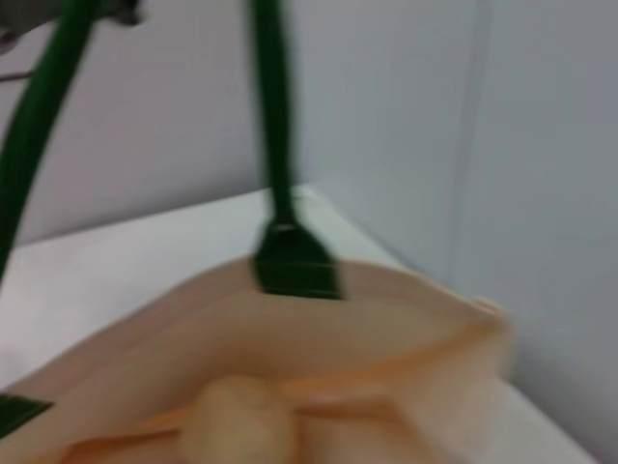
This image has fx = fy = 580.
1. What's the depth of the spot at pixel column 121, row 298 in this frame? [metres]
About 0.576 m.
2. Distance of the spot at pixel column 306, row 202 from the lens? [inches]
Estimated at 29.4 in.
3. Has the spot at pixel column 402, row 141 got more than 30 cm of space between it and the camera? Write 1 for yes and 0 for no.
1
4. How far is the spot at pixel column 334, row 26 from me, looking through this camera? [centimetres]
63.1 cm or so.
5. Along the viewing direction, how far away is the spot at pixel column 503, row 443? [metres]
About 0.406 m from the camera.
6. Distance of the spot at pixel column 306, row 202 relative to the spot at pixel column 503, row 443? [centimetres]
roughly 41.3 cm
